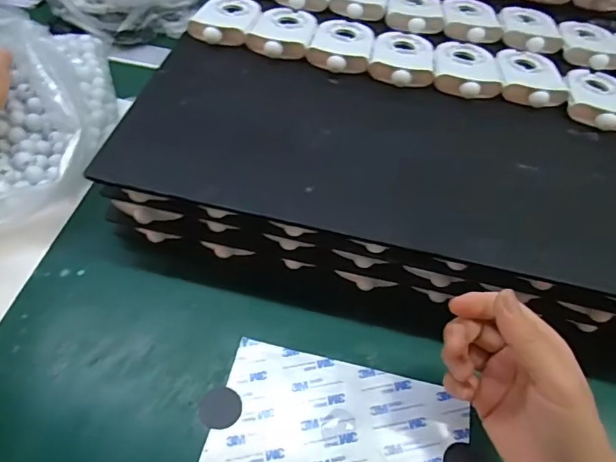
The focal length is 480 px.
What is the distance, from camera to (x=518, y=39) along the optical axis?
0.49 meters

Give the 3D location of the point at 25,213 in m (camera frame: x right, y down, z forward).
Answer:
(-0.242, -0.015, 0.412)

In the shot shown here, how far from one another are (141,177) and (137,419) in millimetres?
170

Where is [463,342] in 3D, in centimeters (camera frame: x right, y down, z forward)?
(9.5, 6.9, 29.4)

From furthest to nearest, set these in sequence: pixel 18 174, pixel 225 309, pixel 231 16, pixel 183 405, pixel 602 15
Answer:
pixel 602 15 > pixel 231 16 > pixel 18 174 > pixel 225 309 > pixel 183 405

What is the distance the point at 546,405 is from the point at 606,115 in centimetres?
28.0

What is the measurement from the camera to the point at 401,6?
1.691 feet

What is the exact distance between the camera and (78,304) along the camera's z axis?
1.241 ft

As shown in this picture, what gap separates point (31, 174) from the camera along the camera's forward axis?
17.12 inches

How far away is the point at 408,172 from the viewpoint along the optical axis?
16.91 inches

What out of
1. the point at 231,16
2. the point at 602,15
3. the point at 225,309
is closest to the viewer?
the point at 225,309

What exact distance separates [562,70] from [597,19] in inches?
7.31

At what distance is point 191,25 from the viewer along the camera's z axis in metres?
0.46

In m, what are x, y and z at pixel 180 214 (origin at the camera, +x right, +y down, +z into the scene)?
(-0.105, -0.013, 0.396)

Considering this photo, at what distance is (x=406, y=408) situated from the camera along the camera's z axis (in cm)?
34.6

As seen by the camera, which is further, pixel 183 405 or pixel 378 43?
pixel 378 43

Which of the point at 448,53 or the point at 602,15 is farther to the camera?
the point at 602,15

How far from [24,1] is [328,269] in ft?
1.86

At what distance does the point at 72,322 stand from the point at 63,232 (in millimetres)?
91

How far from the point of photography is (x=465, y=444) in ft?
1.09

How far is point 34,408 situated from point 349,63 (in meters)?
0.37

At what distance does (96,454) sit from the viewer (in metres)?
0.32

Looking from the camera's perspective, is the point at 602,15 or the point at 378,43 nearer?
the point at 378,43
